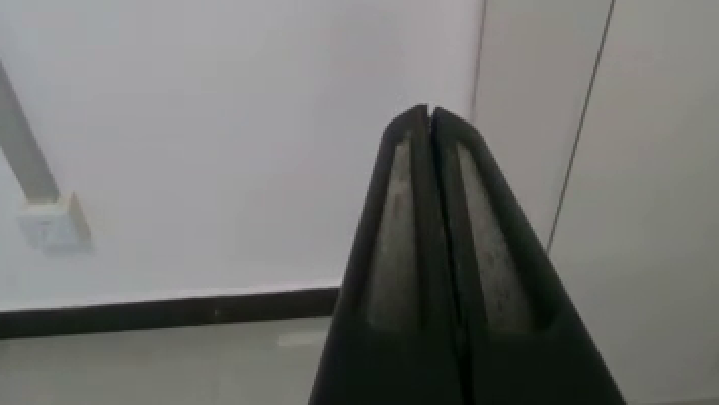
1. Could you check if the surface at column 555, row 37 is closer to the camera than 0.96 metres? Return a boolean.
True
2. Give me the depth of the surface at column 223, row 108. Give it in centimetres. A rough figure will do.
66 centimetres
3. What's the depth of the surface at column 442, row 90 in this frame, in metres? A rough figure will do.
0.67 metres
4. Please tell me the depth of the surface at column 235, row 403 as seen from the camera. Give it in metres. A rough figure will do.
0.82 metres
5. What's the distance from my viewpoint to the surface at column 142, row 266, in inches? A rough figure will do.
32 inches
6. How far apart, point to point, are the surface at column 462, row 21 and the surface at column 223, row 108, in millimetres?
250 millimetres
